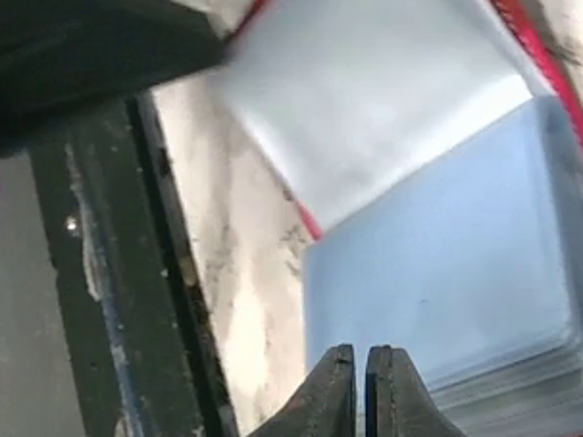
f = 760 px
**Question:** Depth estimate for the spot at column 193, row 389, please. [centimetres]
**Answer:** 33.5 centimetres

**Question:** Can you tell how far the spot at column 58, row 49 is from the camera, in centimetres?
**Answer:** 21.0 centimetres

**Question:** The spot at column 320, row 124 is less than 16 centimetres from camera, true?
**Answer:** no

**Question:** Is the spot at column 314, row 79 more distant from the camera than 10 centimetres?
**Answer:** yes

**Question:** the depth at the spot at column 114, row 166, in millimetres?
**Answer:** 398 millimetres

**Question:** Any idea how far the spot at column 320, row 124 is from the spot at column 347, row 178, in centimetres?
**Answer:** 1.8 centimetres

